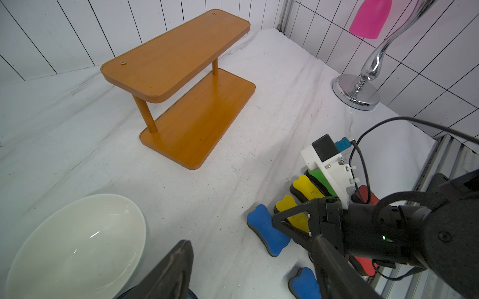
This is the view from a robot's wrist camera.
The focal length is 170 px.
The approach depth from the fingertips to the plain white bowl at pixel (77, 246) is about 3.4 inches.
The alignment correction needed for the plain white bowl at pixel (77, 246) in the tool frame is 9.1 inches left and 4.9 inches down.
